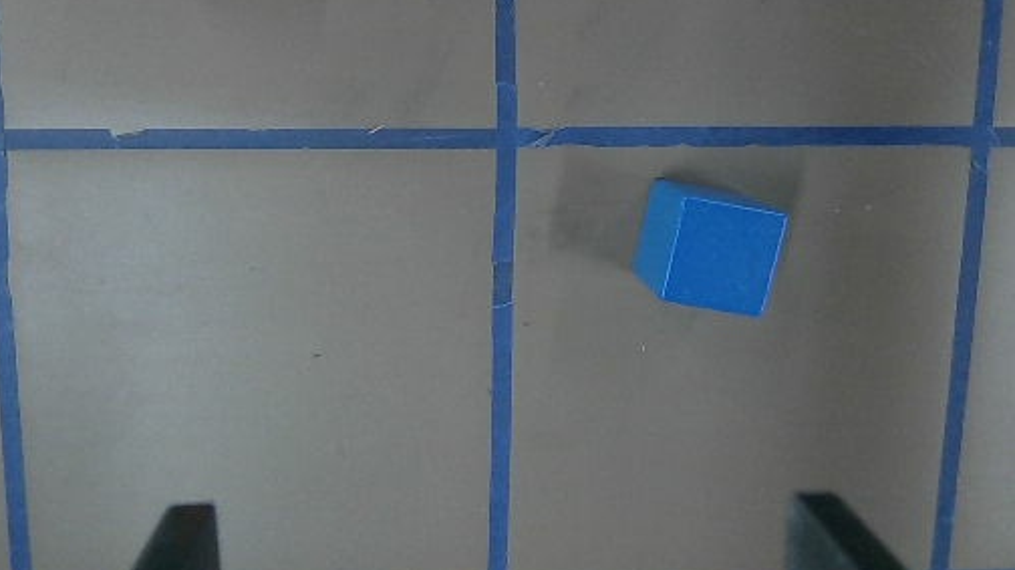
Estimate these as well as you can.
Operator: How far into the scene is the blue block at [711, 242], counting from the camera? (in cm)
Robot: Roughly 41.8 centimetres
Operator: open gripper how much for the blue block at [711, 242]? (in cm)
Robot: Roughly 6.3 centimetres
